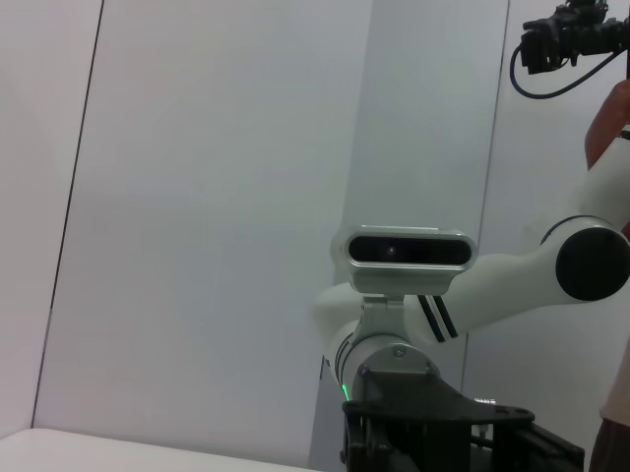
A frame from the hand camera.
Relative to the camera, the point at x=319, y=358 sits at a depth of 0.813m.
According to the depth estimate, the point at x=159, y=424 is 0.811m from the camera.
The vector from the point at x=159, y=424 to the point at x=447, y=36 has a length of 1.090m.
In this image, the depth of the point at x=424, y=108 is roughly 1.411m.
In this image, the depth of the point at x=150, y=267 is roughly 0.834m.
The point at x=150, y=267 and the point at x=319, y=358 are 0.265m apart.
